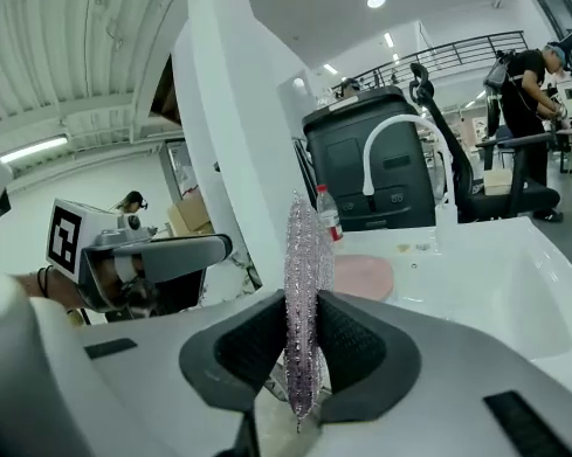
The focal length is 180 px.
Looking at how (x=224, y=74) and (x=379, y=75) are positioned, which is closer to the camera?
(x=224, y=74)

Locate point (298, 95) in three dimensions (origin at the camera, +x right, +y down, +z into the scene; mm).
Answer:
(121, -1452, 1598)

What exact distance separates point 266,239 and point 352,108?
655mm

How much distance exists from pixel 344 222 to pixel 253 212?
48.4 cm

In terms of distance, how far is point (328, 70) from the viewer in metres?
4.101

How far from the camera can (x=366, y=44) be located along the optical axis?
10.880 ft

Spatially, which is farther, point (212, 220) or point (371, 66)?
point (371, 66)

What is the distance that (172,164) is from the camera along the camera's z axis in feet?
6.135

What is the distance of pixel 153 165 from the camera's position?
266.6cm

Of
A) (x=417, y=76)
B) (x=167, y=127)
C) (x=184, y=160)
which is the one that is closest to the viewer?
(x=417, y=76)

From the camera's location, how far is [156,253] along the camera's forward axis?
5.26 inches

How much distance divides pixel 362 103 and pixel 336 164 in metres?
0.298

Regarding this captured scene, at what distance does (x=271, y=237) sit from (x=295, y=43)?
6071mm

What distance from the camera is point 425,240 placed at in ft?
1.412

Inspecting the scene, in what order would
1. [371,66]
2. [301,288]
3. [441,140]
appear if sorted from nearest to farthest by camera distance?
[301,288]
[441,140]
[371,66]

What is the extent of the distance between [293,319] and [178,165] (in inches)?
94.28

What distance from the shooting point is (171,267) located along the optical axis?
0.139 meters

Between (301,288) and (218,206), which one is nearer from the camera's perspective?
(301,288)

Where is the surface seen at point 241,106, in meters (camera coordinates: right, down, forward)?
(-0.156, -0.398, 0.497)

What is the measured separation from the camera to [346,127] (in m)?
0.682

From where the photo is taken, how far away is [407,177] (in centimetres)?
63.3

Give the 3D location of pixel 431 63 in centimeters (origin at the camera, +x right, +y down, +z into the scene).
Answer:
(405.2, -452.4, 268.0)

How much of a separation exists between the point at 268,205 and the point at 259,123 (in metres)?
0.294
